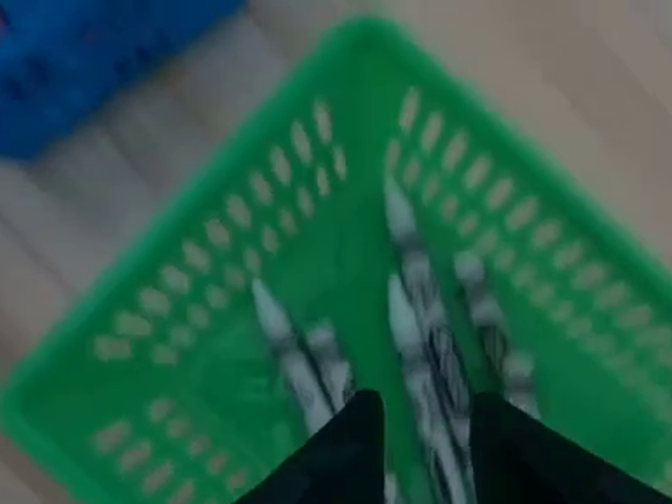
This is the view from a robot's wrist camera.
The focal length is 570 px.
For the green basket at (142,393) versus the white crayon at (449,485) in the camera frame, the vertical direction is up.
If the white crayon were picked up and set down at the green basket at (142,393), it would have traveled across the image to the left.
